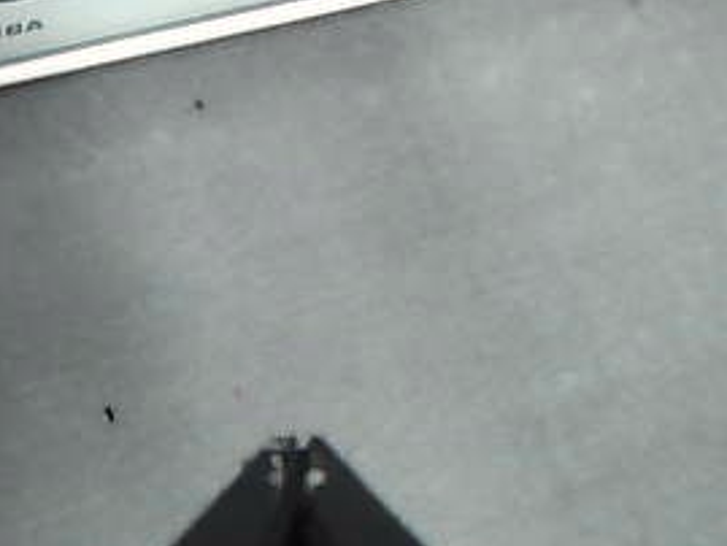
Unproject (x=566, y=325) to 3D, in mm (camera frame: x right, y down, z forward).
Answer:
(72, 19, 440)

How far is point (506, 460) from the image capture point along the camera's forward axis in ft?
1.368

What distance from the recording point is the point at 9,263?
1.313 ft

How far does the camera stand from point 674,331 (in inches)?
17.72

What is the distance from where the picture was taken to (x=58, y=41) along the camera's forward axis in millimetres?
387

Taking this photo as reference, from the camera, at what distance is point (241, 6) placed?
1.359 feet

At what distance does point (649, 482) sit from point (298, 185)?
0.158 meters

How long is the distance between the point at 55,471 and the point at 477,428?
0.459ft

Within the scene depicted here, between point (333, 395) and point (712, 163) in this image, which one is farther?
point (712, 163)

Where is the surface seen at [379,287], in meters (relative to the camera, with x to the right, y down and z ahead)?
(0.006, 0.005, 0.429)

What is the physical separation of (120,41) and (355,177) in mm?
98

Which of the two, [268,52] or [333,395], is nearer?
[333,395]

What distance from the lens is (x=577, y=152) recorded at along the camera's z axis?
46.9cm

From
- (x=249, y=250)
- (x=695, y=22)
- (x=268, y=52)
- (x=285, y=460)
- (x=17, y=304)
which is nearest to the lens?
(x=285, y=460)

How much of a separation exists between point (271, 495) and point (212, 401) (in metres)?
0.290

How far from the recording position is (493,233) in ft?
1.468

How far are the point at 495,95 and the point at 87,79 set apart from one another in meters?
0.154

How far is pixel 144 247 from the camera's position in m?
0.414

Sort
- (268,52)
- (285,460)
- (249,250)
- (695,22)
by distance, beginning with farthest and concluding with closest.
(695,22)
(268,52)
(249,250)
(285,460)

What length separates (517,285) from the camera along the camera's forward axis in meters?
0.442

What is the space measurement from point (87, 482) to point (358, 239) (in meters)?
0.126

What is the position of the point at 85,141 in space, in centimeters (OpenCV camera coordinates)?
(-9.7, -4.6, 42.3)

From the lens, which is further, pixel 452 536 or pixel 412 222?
pixel 412 222
